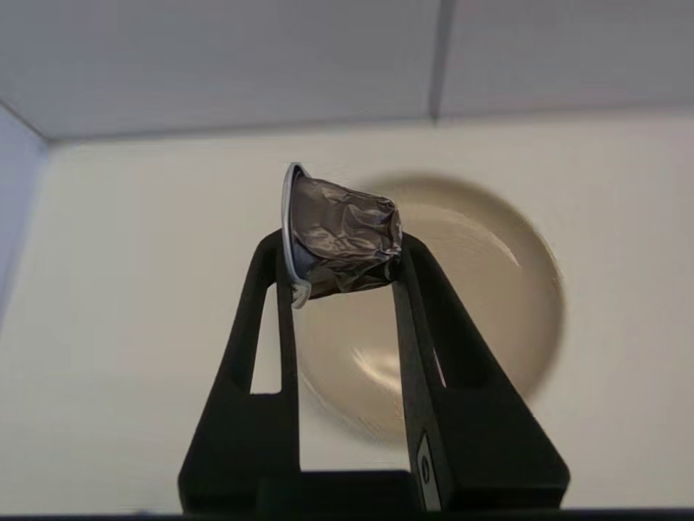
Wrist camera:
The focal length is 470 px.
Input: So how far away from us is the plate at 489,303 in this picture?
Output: 38.5 centimeters.
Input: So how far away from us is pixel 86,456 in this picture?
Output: 37.1 centimeters.
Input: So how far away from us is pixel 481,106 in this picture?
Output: 43.7 centimeters.
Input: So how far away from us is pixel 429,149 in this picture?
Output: 44.7 centimeters.
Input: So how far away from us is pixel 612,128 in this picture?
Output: 43.8 centimeters.
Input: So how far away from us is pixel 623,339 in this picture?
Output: 37.3 centimeters.
